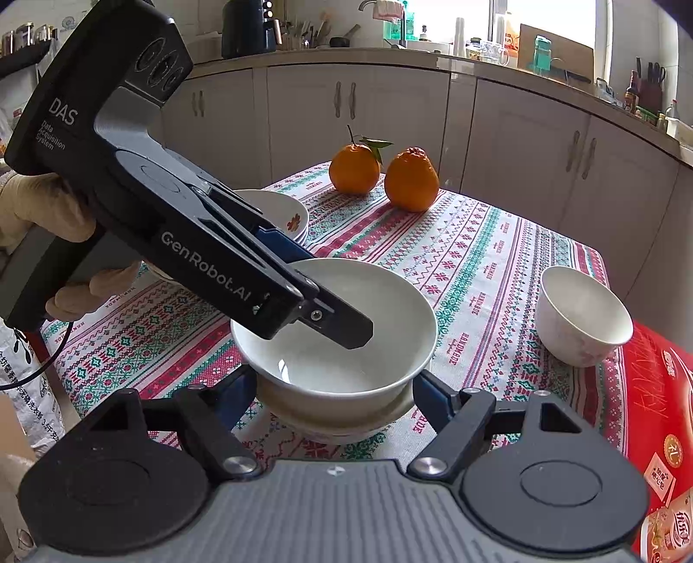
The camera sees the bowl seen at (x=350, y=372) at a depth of 174 millimetres.
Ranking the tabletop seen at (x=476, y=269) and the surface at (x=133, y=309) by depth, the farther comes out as the tabletop seen at (x=476, y=269).
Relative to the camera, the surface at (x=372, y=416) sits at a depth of 130 millimetres.
